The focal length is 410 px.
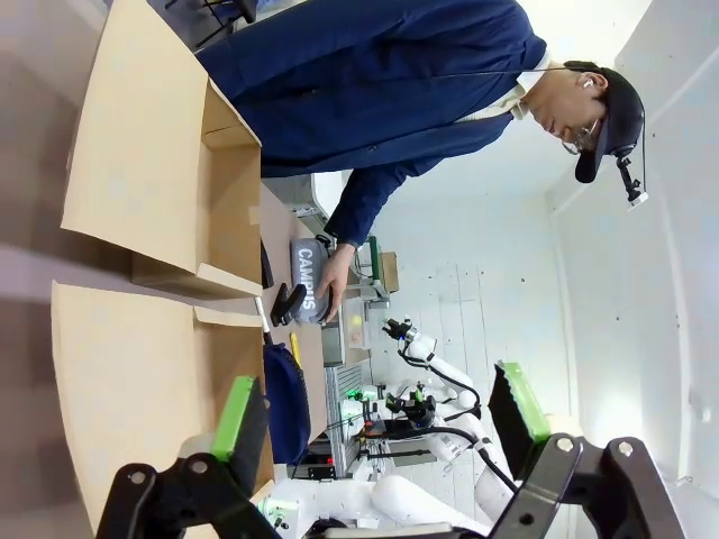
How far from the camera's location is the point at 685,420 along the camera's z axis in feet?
5.39

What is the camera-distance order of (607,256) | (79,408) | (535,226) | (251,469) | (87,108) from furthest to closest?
1. (535,226)
2. (607,256)
3. (87,108)
4. (79,408)
5. (251,469)

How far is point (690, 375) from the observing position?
1671mm

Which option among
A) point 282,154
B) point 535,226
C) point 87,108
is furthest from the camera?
point 535,226

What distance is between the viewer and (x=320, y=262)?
1055mm

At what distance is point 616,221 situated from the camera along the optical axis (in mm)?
2489

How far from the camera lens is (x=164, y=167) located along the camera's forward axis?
0.33m

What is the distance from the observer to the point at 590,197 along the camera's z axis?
2842mm

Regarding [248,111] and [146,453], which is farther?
[248,111]

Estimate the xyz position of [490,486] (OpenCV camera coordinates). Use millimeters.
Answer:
(391, 632, 1062)

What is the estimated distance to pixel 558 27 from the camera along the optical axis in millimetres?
1950

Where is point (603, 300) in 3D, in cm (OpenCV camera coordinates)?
(187.0, 19.0, 273.0)

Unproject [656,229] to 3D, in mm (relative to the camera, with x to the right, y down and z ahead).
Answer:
(1808, -279, 2006)

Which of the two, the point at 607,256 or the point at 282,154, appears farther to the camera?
the point at 607,256

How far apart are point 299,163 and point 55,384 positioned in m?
0.69

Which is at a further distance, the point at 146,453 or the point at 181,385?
the point at 181,385

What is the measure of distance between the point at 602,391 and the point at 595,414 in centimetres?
24.5

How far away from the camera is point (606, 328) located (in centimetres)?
269.2

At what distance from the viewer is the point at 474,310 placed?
354.8 centimetres

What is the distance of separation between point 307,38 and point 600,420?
10.780 ft

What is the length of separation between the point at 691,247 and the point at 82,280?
8.097 feet

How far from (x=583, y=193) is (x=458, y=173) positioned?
109.2 centimetres

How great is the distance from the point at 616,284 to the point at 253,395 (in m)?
3.06
